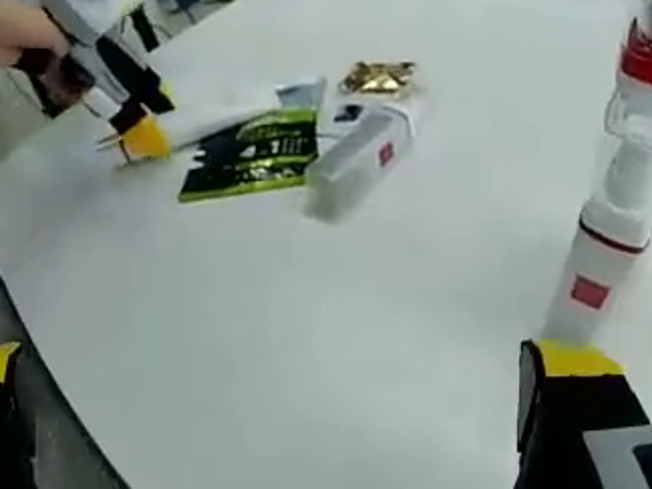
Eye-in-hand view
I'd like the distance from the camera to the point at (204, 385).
Somewhere near 217 millimetres.

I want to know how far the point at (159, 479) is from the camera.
I'd estimate 181 millimetres.

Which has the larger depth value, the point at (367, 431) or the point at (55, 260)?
The more distant is the point at (55, 260).

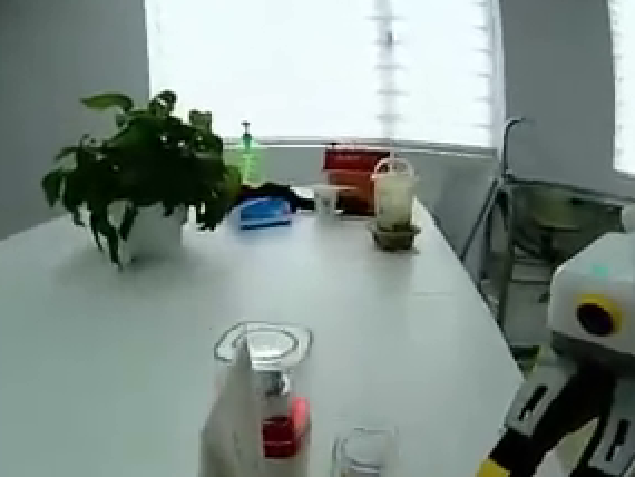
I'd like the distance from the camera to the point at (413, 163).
Somewhere near 2322 millimetres.

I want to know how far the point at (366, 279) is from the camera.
I'd estimate 800 millimetres.

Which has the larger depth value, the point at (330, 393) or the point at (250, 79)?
The more distant is the point at (250, 79).

